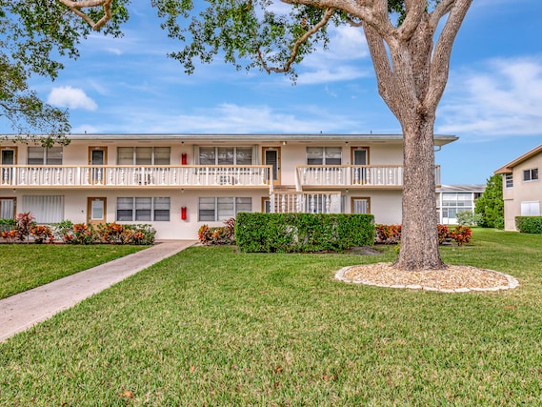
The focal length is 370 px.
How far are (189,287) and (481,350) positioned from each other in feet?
15.3

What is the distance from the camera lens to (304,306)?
5.26 metres

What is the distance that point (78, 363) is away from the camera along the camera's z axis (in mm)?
3362

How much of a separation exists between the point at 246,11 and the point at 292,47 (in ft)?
7.04

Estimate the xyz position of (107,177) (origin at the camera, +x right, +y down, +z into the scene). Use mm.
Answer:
(-7867, -1230, 17522)

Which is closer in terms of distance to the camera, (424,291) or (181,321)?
(181,321)

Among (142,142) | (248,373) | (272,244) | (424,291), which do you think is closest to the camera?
(248,373)

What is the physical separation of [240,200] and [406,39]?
1245 centimetres

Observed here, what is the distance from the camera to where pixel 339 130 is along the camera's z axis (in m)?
20.1

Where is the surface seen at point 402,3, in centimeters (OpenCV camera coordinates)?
(432, -658, 1210)

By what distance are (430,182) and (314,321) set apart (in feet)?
15.0

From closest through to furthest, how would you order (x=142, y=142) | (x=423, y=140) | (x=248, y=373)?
(x=248, y=373)
(x=423, y=140)
(x=142, y=142)

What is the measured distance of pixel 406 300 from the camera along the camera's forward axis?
18.2 feet

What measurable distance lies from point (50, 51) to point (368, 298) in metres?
12.4

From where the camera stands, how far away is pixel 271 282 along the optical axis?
23.0 ft

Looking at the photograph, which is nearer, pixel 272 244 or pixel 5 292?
pixel 5 292

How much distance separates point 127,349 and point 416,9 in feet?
25.1

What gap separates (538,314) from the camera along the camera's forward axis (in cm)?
489

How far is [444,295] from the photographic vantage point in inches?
231

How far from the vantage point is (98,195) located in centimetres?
1869

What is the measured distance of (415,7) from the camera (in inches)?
283

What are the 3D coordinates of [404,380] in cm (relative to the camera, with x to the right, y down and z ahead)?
(108, 144, 298)
